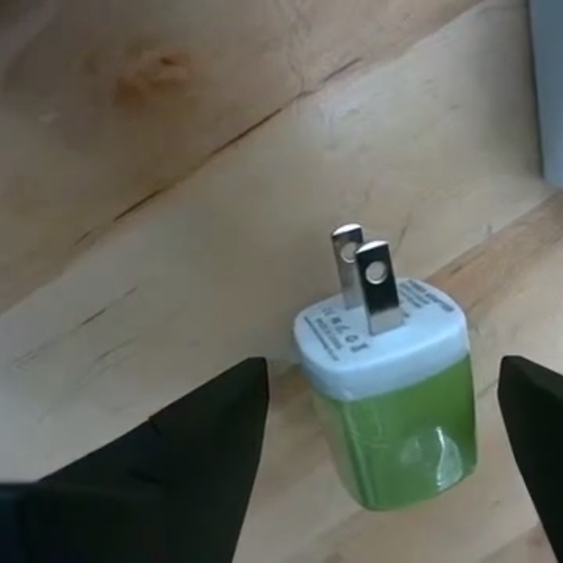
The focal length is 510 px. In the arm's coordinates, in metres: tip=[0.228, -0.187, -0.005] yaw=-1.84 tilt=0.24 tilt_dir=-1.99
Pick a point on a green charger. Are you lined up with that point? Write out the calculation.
Green charger: pixel (380, 335)
Spot straight below the gripper: (389, 374)
Error right in the image ≈ -0.008 m
Error up in the image ≈ 0.019 m
Image right, in the arm's axes = (cos(yaw), sin(yaw)) = (cos(-1.84), sin(-1.84)) = (-0.266, -0.964)
Image up, in the arm's axes = (-sin(yaw), cos(yaw)) = (0.964, -0.266)
Move = error right × image right + error up × image up = -0.008 × (-0.266, -0.964) + 0.019 × (0.964, -0.266) = (0.020, 0.003) m
Goal = tip + move = (0.228, -0.187) + (0.020, 0.003) = (0.248, -0.184) m
Length of the move = √(0.020² + 0.003²) = 0.02022 m
Lined up (within 0.02 m)? 0.02022 ≥ 0.02, so no
